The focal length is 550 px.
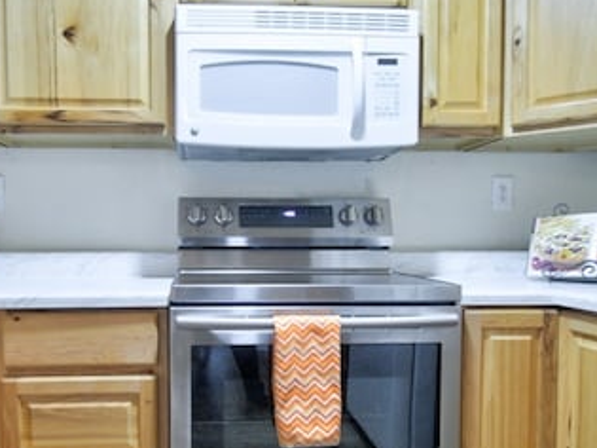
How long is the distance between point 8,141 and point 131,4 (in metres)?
0.60

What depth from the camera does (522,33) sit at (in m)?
1.73

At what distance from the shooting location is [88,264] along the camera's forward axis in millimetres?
1796

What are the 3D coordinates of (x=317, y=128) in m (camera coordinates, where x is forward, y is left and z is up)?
(1.61, -0.05, 0.28)

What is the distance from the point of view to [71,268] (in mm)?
1788

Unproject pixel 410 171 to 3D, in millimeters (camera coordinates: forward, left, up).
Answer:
(2042, -395, 189)

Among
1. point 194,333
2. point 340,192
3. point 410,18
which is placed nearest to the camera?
point 194,333

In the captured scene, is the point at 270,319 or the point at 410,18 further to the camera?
the point at 410,18

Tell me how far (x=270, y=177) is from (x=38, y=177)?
31.7 inches

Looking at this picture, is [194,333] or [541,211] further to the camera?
[541,211]

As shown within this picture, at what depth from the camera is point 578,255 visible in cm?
166

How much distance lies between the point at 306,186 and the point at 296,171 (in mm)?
63

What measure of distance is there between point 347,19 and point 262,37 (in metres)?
0.26

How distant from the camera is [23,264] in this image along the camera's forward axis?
1757mm

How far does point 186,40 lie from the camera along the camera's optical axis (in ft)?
5.00

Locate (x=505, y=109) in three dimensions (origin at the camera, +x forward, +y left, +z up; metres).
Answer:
(1.77, -0.63, 0.35)

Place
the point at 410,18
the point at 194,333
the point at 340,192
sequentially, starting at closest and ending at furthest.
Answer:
the point at 194,333
the point at 410,18
the point at 340,192

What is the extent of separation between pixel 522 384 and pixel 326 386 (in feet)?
1.74

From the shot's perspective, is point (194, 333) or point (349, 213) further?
point (349, 213)

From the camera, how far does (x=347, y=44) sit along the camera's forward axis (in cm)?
161

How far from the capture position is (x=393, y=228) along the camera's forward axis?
78.8 inches

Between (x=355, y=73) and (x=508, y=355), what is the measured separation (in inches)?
34.2

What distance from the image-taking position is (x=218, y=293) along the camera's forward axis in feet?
4.39
